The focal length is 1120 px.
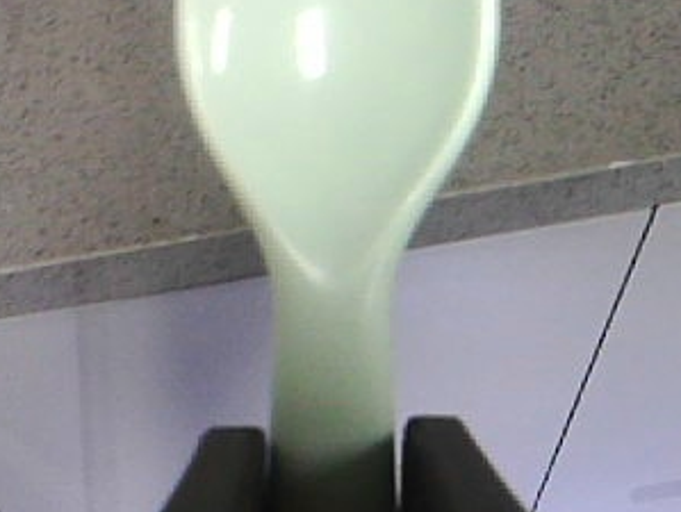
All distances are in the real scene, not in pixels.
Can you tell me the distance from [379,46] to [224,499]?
0.062m

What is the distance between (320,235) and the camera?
12.5 centimetres

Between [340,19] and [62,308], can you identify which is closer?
[340,19]

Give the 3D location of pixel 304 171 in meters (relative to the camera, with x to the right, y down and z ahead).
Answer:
(-0.004, -0.010, 0.130)

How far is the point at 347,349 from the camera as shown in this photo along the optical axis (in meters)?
0.119

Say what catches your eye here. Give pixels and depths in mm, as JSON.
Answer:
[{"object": "pale green spoon", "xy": [338, 37], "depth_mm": 137}]

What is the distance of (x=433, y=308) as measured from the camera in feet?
1.973

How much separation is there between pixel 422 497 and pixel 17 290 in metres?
0.408

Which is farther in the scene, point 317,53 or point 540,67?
point 540,67

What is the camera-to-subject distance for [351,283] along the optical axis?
0.399 ft

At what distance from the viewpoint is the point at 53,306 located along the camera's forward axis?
500 millimetres

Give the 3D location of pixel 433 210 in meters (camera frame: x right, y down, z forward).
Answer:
(0.041, -0.020, 0.490)

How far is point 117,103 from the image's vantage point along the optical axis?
1.649 ft

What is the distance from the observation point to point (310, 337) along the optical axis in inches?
4.70

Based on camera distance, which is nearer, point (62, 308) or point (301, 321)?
point (301, 321)

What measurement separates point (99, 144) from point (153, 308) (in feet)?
0.271

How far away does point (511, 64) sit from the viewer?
1.676ft

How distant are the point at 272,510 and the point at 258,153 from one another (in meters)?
0.042
